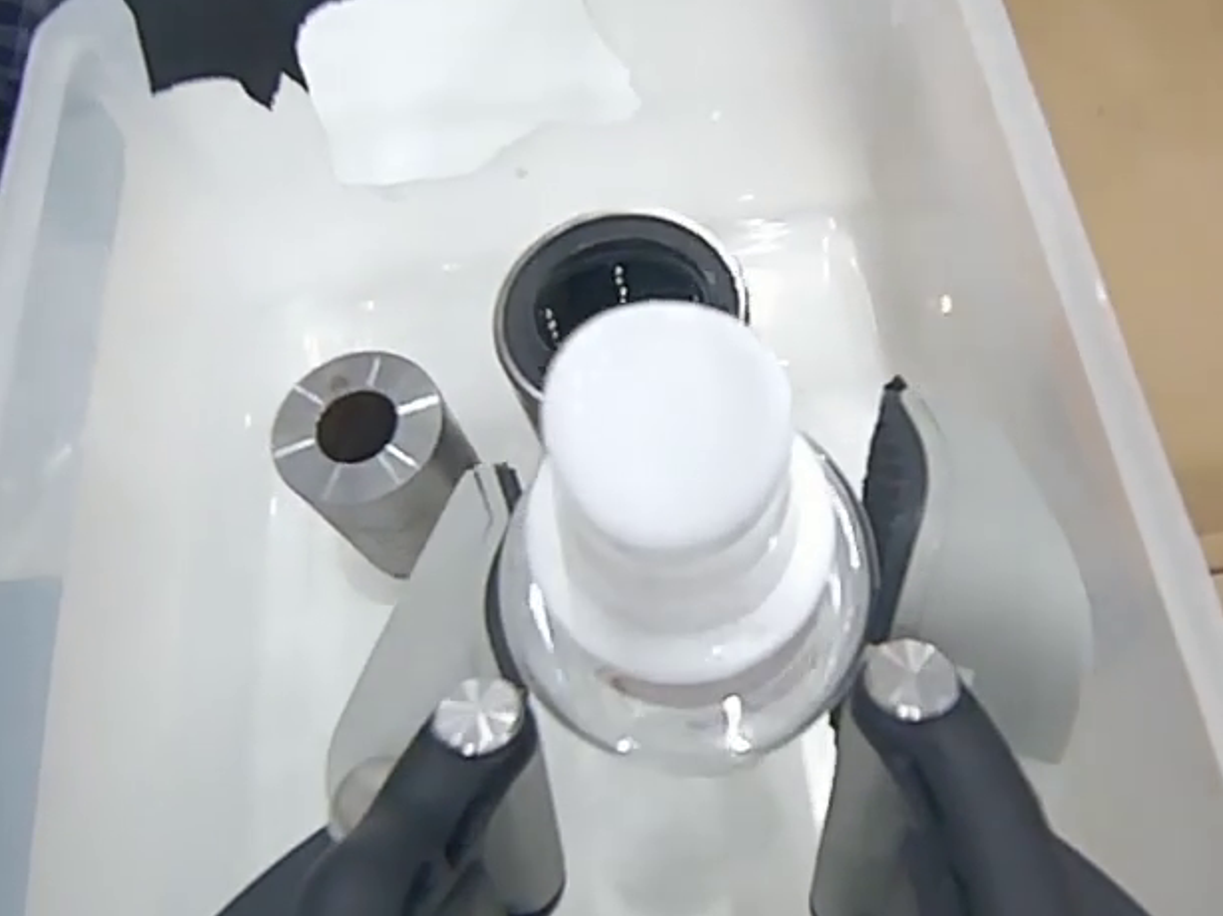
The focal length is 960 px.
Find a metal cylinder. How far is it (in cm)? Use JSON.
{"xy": [375, 455], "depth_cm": 20.4}
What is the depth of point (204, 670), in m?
0.237
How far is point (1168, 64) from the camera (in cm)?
30.2
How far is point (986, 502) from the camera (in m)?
0.107
